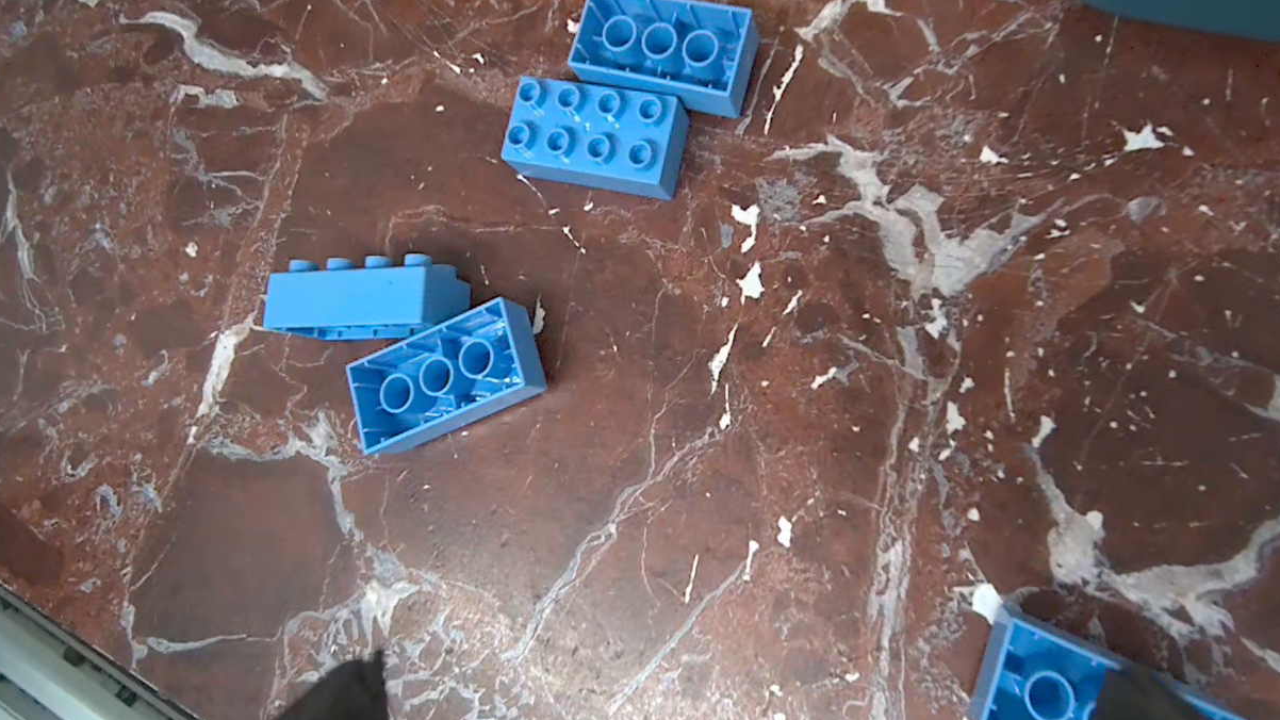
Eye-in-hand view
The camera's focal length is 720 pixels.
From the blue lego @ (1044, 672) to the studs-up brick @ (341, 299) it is 25 centimetres.
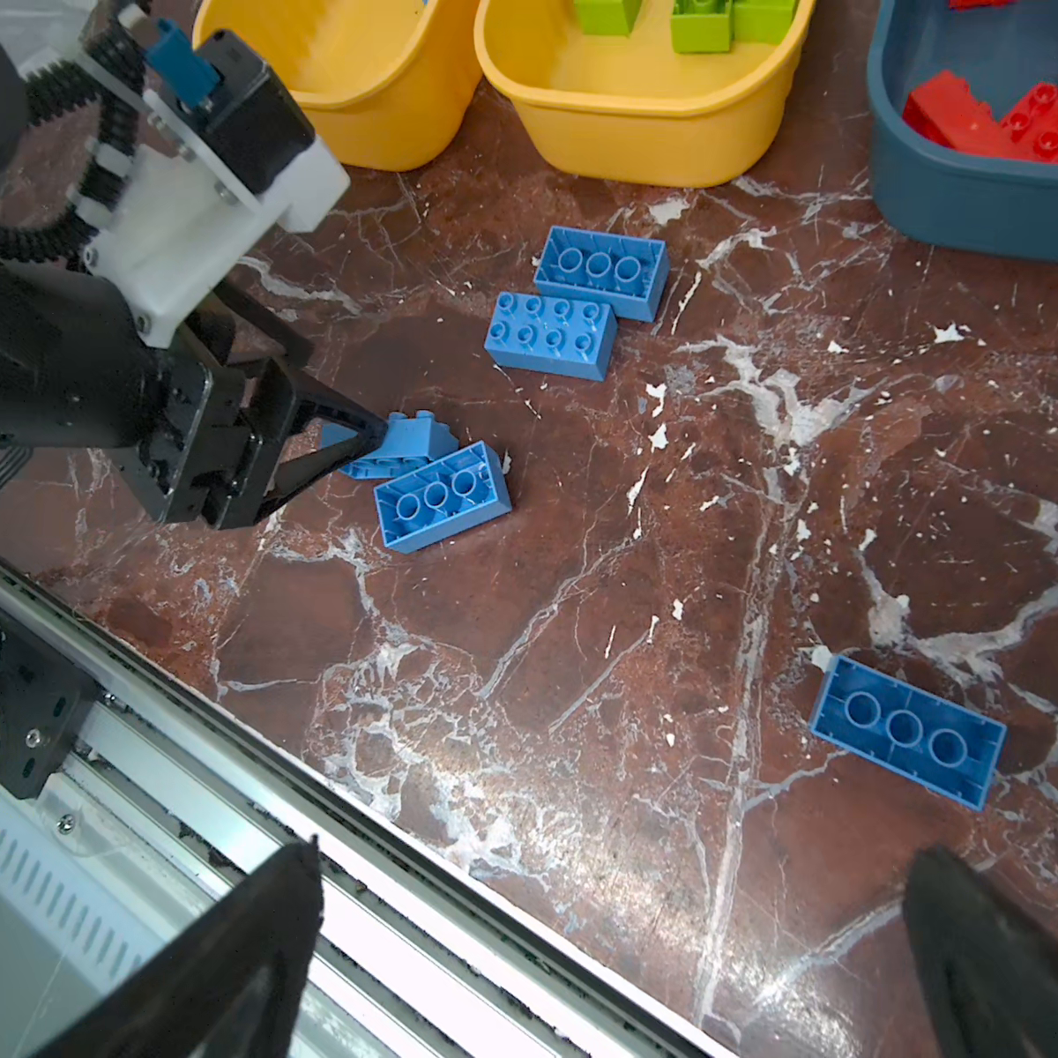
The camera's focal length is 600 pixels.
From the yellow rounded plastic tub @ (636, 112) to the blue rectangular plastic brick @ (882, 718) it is 27 centimetres.
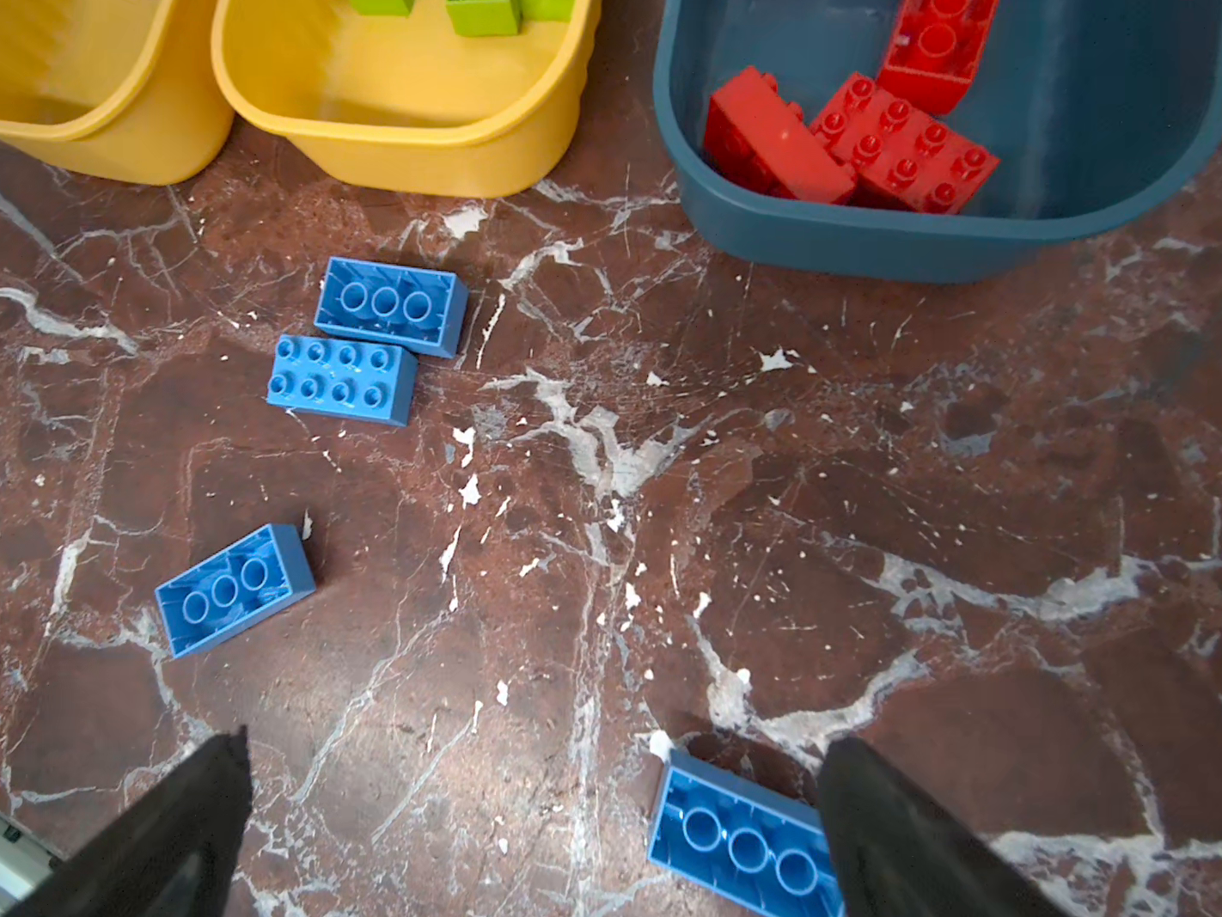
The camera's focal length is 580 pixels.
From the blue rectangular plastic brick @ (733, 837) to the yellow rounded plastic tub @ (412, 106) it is 33 centimetres.
